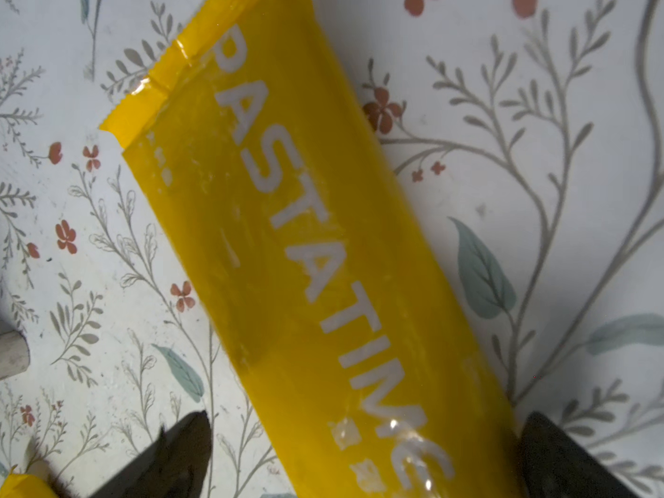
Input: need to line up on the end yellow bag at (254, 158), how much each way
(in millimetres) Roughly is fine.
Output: left by 29 / up by 69
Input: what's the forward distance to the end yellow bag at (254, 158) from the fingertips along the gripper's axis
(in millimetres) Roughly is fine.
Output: 28
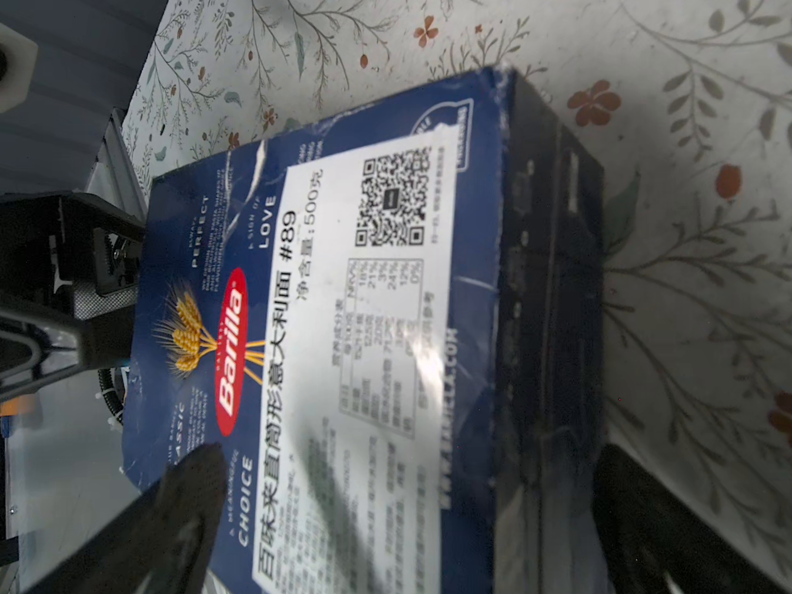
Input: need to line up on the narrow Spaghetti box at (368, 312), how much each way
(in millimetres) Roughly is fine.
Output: left by 8 / up by 32
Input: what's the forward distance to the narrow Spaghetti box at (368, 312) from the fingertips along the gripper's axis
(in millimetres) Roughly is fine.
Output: 14
